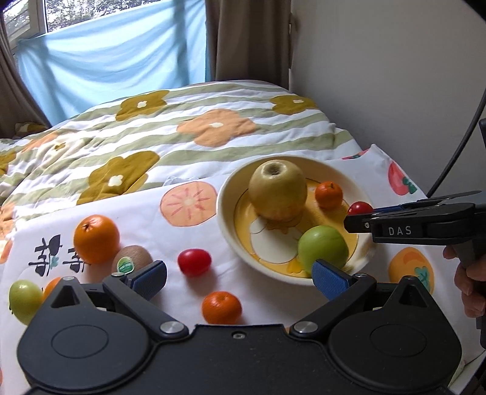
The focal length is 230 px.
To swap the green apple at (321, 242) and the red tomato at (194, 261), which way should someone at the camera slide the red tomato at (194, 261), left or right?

Right

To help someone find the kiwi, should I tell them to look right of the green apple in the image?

No

